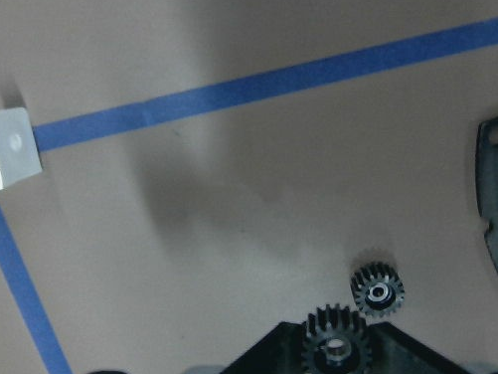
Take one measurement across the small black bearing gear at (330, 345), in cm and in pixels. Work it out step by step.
Physical span ≈ 1.9 cm
Endpoints: (303, 345), (369, 345)
Span in the image = 369 − 303 = 66 px
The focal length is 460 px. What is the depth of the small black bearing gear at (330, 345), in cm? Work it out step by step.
Depth = focal length × physical span ÷ span in the image = 460 × 1.9 ÷ 66 = 13.2 cm
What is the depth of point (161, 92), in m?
0.176
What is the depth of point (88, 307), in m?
0.198
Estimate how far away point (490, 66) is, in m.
0.183
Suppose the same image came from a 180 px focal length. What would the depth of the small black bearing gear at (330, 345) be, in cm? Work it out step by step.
Depth = focal length × physical span ÷ span in the image = 180 × 1.9 ÷ 66 = 5.2 cm
